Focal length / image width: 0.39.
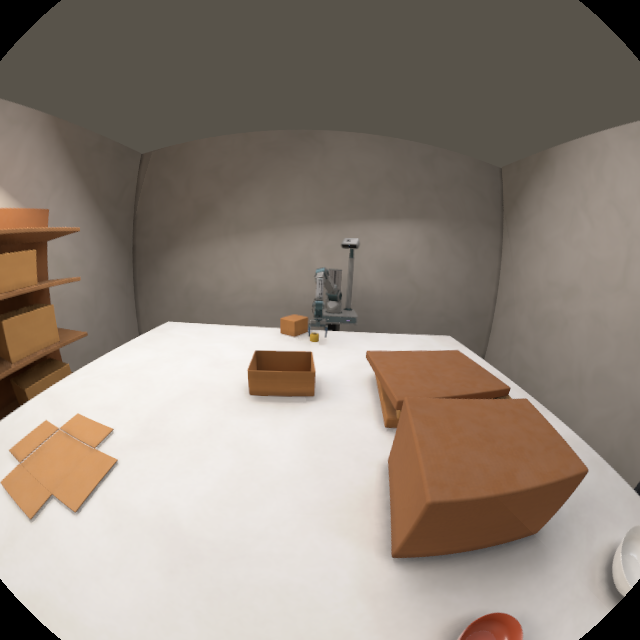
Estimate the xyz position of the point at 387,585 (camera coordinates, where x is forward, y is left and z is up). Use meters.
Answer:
(0.294, -0.144, -0.565)

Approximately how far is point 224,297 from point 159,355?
1562 mm

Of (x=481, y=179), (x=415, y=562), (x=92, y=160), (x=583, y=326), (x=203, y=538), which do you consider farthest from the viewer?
(x=481, y=179)

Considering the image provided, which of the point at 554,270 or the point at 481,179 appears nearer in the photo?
the point at 554,270

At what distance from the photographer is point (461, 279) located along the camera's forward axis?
274.2cm

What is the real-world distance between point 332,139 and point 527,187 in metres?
2.414

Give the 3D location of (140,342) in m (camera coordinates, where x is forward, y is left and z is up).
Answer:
(1.524, 1.351, -0.169)

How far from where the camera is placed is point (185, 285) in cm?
279.6

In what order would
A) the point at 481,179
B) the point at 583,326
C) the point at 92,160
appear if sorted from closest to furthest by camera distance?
the point at 583,326
the point at 92,160
the point at 481,179

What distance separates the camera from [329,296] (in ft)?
7.508

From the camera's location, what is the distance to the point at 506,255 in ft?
8.244

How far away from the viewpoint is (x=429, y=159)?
7.780ft

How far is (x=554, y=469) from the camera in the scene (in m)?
0.285

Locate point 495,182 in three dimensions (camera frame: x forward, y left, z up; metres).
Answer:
(2.387, -2.361, 1.850)

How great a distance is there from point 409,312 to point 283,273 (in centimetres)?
155.8

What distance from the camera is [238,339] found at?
1.765 meters

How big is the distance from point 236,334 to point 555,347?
3035 millimetres

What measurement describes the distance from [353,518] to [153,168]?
3.950 metres

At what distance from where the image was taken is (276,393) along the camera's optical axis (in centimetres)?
106.6

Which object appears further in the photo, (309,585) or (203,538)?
(203,538)

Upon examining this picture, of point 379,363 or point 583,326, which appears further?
point 583,326

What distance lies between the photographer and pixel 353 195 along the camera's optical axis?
252.5 centimetres

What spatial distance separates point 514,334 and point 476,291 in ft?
2.481
